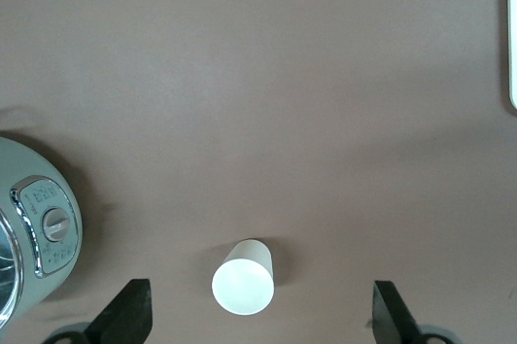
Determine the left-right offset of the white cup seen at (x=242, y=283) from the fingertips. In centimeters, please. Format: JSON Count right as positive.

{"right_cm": -4.4}

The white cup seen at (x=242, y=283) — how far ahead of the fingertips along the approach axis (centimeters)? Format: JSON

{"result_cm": 29.0}

